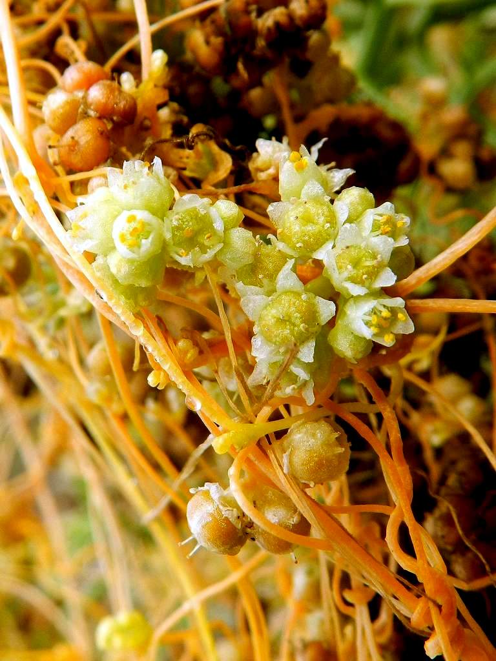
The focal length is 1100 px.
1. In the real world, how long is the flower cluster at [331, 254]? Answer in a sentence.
At its longest, the flower cluster at [331, 254] measures roughly 10mm.
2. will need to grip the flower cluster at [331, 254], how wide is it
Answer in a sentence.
Measured across, the flower cluster at [331, 254] comes to 7mm.
